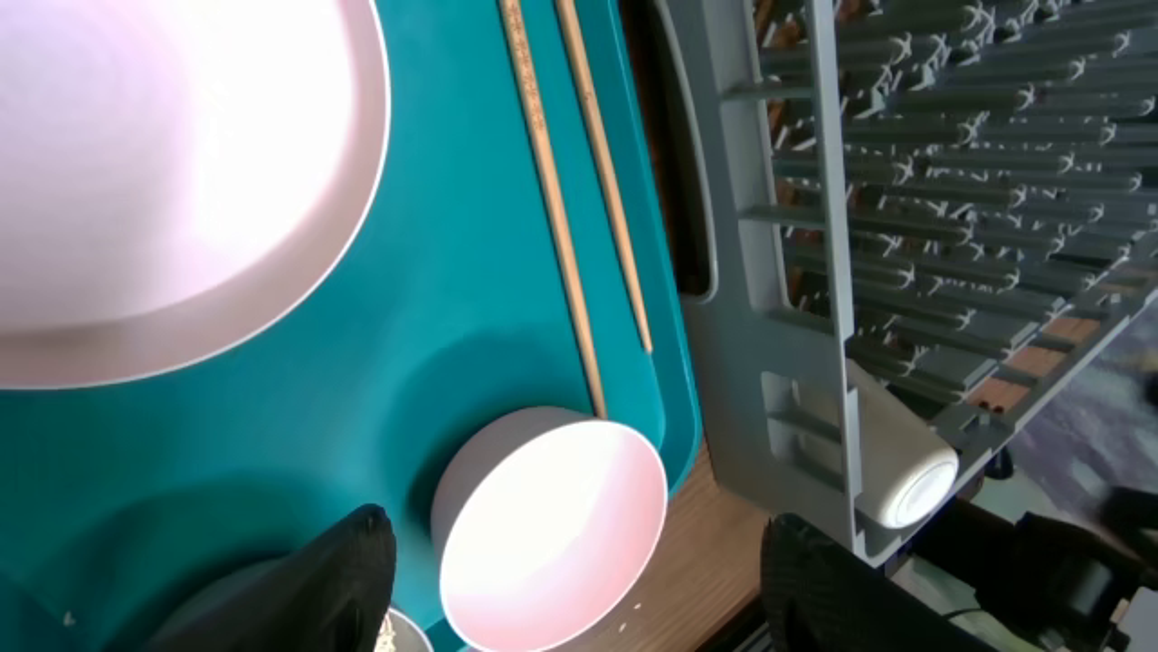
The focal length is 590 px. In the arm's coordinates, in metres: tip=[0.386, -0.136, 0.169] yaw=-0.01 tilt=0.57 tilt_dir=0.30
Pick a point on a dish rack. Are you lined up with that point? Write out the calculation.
Dish rack: pixel (923, 136)
Spot straight below the gripper: (354, 303)
Offset right in the picture ≈ 0.256 m
Offset up in the picture ≈ 0.070 m
Picture right, in the arm's axes = (cos(yaw), sin(yaw)) = (cos(-0.01), sin(-0.01)) = (1.000, -0.010)
Picture up, in the arm's axes = (-sin(yaw), cos(yaw)) = (0.010, 1.000)
Move = offset right × picture right + offset up × picture up = 0.256 × (1.000, -0.010) + 0.070 × (0.010, 1.000) = (0.257, 0.067) m
New position = tip + move = (0.386, -0.136) + (0.257, 0.067) = (0.643, -0.069) m
Length of the move = √(0.257² + 0.067²) = 0.266 m
Lined up (within 0.02 m)? 0.266 ≥ 0.02, so no
